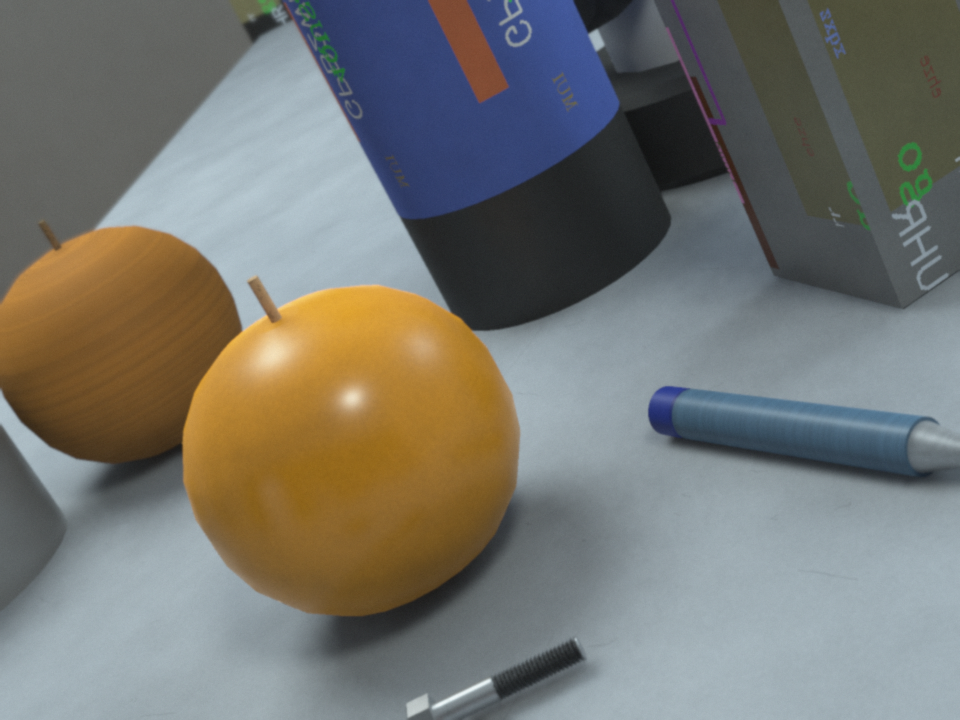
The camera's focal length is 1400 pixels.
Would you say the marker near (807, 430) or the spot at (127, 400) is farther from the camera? the spot at (127, 400)
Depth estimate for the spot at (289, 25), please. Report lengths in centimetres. 146.5 cm
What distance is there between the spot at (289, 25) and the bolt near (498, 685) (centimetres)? 129.5 cm
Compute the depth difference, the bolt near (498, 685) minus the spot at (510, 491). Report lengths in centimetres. -4.2 cm
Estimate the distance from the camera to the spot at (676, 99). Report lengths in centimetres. 43.6 cm
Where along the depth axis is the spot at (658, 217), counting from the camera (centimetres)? 42.3 cm
